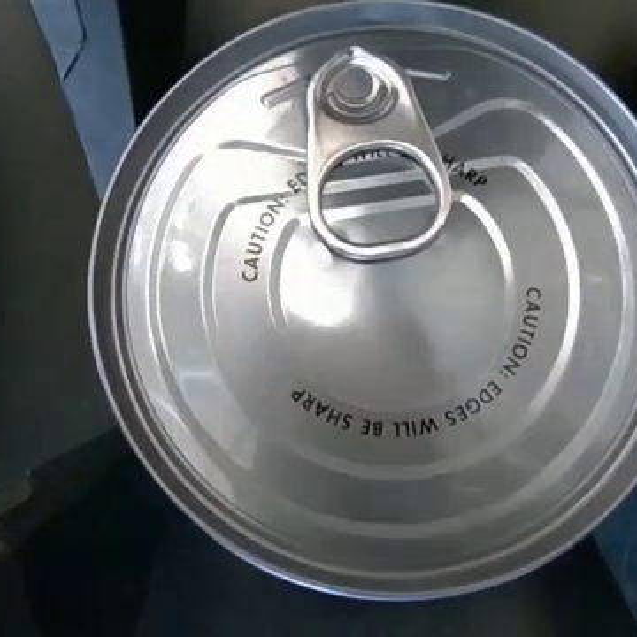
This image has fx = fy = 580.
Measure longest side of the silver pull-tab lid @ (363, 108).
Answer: 30 mm.
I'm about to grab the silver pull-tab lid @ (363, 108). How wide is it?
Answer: 19 mm.
